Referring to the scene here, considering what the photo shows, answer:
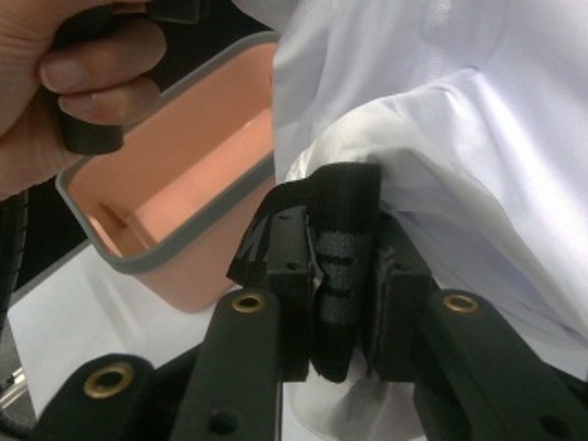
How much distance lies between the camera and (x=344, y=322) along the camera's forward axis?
0.084 meters

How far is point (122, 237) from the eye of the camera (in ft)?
1.259

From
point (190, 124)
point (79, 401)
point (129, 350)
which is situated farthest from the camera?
point (190, 124)

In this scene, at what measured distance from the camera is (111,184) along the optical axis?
1.343 ft

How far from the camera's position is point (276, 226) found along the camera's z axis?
0.098 meters

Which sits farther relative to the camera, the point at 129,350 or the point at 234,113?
the point at 234,113

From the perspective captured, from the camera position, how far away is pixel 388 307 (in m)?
0.077

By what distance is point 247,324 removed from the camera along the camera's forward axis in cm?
6.7

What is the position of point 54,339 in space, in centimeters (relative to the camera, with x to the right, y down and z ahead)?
(-22.0, 10.9, 36.3)

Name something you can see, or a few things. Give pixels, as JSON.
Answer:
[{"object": "white fabric", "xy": [498, 138]}, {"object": "black band", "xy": [335, 188]}]

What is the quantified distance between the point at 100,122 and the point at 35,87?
0.076 ft

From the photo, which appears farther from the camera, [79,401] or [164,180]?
[164,180]

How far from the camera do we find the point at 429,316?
0.071 m

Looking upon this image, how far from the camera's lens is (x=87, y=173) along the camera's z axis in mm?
391

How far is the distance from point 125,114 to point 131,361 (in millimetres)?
122

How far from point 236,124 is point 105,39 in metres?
0.325

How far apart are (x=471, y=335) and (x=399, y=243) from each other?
29mm

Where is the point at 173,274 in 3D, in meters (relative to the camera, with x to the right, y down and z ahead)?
(-0.086, 0.039, 0.285)
